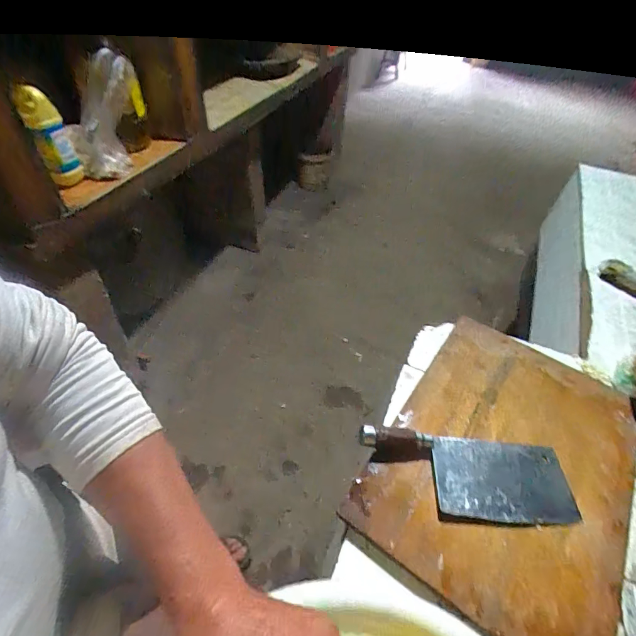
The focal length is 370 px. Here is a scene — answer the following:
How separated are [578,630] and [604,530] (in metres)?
0.13

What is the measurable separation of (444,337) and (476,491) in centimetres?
28.0

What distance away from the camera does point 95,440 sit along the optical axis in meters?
0.28

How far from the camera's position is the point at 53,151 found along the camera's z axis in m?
0.92

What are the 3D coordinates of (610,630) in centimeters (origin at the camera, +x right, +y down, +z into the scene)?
(33.1, 35.4, 41.8)

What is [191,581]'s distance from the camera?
9.60 inches

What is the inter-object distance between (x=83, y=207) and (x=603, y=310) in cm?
132.0

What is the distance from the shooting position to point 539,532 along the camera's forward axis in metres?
0.47

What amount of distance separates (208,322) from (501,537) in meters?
1.33

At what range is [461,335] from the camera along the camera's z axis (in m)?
0.69

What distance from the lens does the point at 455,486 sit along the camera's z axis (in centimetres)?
49.5

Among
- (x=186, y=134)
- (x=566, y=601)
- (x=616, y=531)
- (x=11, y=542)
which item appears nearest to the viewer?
(x=11, y=542)

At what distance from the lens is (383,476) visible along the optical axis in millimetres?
514

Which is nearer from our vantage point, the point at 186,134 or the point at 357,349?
the point at 186,134

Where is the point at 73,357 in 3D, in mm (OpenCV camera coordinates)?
(-190, 31, 286)

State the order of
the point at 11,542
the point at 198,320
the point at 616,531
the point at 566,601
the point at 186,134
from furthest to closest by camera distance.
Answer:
the point at 198,320
the point at 186,134
the point at 616,531
the point at 566,601
the point at 11,542

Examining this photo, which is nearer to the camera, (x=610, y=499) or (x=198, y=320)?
(x=610, y=499)

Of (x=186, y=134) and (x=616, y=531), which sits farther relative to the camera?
(x=186, y=134)

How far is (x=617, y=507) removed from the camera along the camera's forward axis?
19.76 inches

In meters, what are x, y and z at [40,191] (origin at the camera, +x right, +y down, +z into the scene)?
(-0.644, -0.292, 0.856)

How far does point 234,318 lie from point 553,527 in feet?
4.53

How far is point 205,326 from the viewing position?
1569mm

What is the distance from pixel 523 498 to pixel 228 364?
1.29 m
